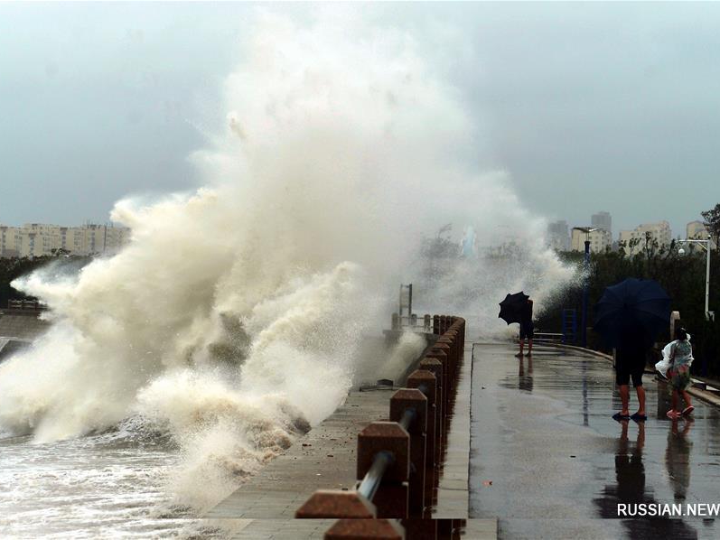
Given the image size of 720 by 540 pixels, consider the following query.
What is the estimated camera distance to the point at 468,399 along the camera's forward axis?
12.7m

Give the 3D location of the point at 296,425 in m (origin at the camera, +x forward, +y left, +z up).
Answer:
(18.14, 1.22, -3.00)

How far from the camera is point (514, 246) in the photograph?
47608 millimetres

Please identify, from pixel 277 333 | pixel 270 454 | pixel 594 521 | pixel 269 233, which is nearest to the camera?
pixel 594 521

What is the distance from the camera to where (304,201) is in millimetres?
34076

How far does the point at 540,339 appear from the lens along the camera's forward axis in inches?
1372

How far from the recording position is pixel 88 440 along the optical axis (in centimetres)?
2343

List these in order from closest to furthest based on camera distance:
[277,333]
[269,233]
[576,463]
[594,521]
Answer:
[594,521] < [576,463] < [277,333] < [269,233]

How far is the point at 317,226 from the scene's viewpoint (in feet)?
112

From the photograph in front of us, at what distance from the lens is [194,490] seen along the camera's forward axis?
12670 millimetres

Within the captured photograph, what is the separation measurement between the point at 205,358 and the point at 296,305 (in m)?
3.46

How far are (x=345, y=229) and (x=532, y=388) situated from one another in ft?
65.6

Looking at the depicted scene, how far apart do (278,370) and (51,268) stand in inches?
1653

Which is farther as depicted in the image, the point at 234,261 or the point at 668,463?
the point at 234,261

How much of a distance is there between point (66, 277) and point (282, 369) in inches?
1060

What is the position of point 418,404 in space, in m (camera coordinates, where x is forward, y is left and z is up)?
(5.07, -0.32, -0.72)

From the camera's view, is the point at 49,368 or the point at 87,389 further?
the point at 49,368

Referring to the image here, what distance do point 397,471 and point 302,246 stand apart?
29.9 metres

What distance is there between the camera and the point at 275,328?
28116 millimetres

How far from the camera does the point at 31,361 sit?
40717mm

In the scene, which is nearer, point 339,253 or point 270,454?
point 270,454

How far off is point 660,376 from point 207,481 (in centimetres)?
760

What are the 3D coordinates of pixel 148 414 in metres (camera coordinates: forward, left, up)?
(22.08, 4.94, -3.39)
